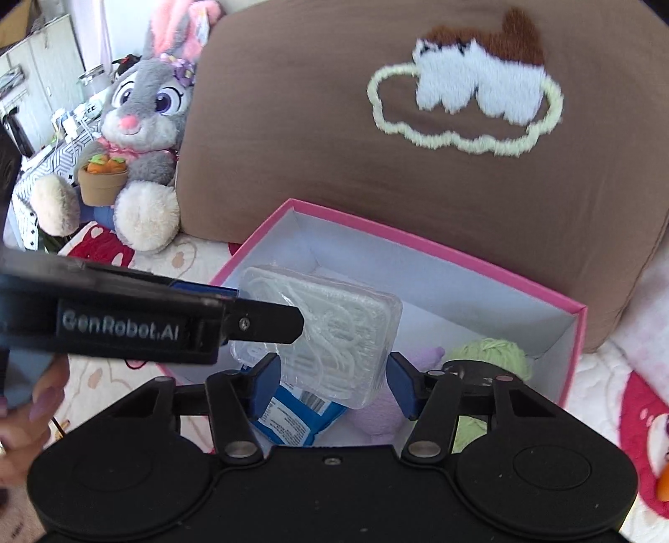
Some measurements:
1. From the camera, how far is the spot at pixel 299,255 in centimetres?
34.6 cm
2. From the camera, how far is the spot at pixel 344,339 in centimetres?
13.2 cm
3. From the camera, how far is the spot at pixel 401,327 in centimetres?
31.2 cm
